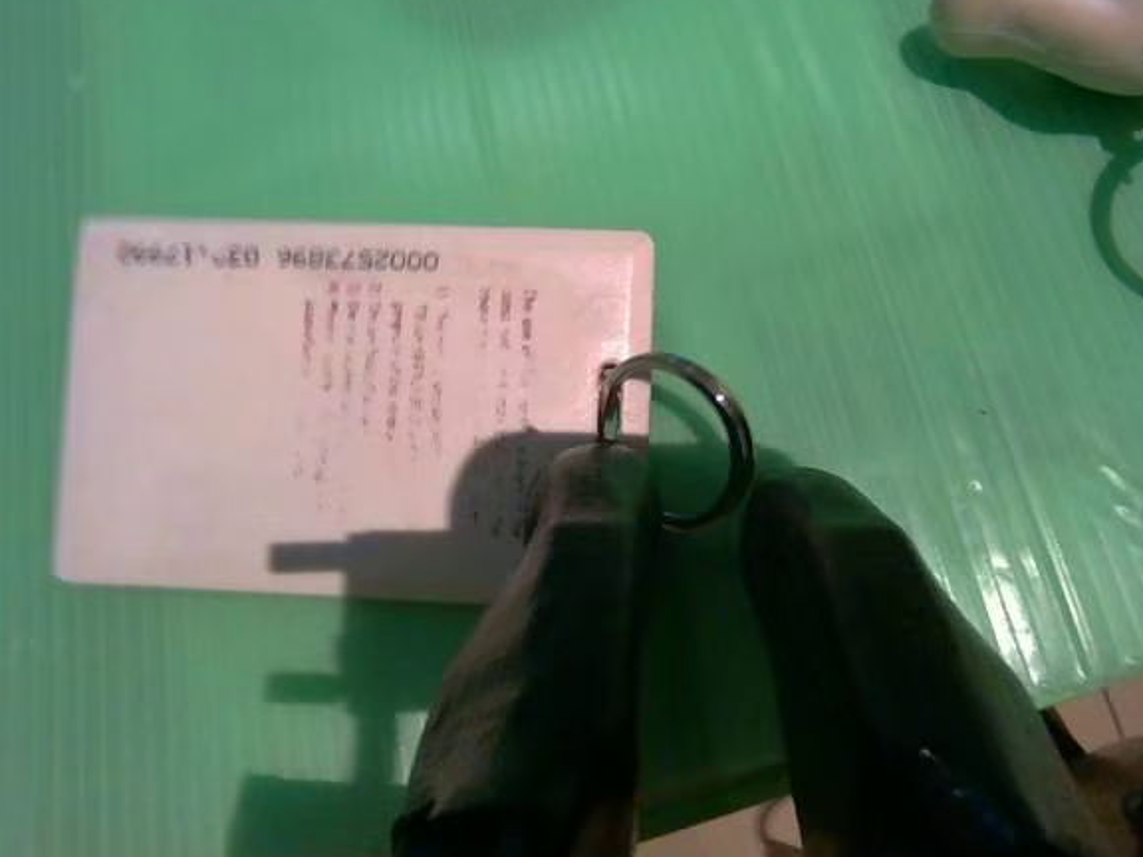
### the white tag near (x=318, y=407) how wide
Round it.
6 cm

